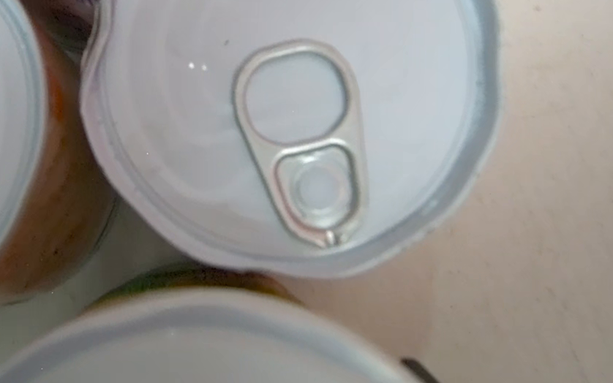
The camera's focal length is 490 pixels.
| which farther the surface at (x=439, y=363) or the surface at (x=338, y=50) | The surface at (x=439, y=363) |
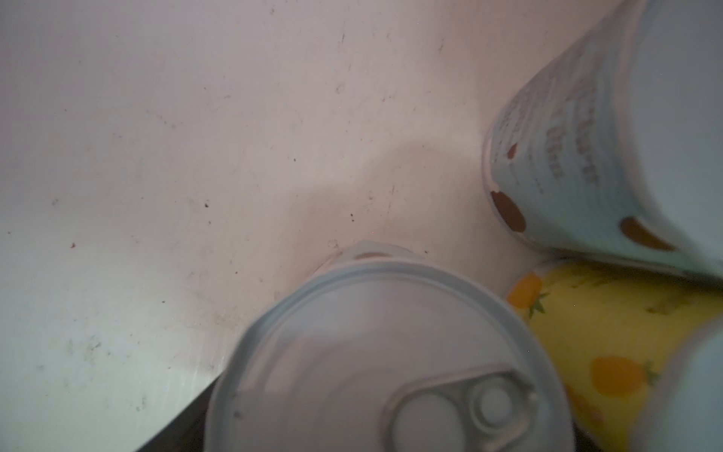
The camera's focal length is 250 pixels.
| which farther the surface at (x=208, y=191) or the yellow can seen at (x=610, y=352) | The surface at (x=208, y=191) |
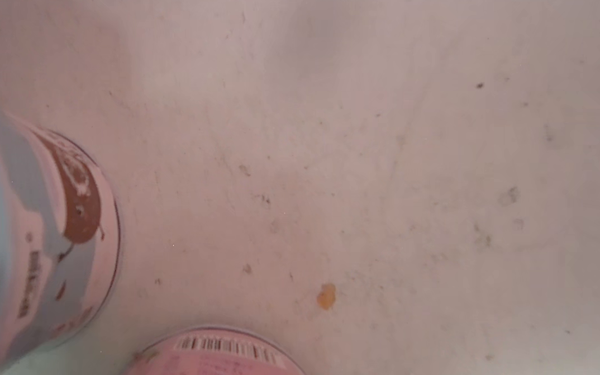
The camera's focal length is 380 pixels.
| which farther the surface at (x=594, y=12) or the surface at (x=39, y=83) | The surface at (x=594, y=12) |
